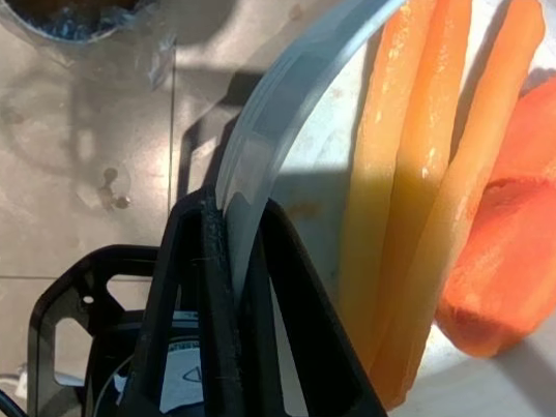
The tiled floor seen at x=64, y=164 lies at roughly 108.8cm from the camera.
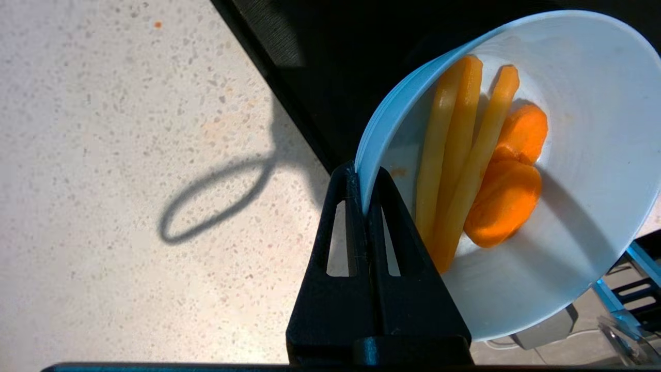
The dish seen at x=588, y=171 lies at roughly 15.6cm from the camera.
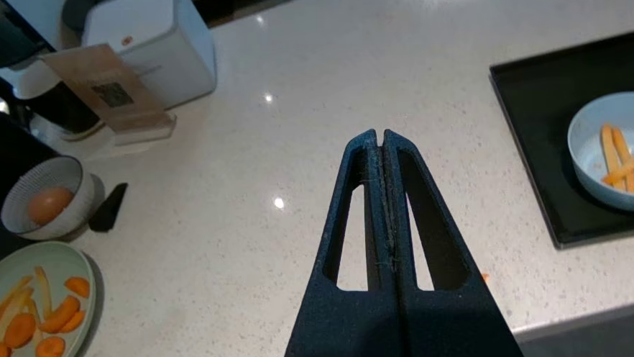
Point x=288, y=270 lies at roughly 51.0cm from the camera.
